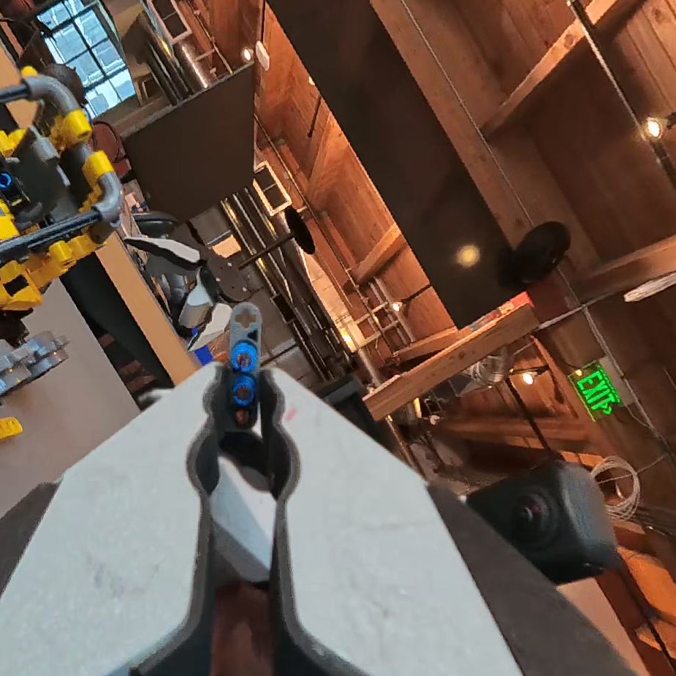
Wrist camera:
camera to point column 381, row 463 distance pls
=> around 0.098m
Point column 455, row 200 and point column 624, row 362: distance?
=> around 1.597m
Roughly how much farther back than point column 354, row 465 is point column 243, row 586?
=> around 0.122m
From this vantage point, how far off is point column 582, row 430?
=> around 5.106m
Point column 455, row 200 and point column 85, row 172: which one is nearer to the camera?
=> point column 85, row 172
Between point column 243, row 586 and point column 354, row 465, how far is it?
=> around 0.151m
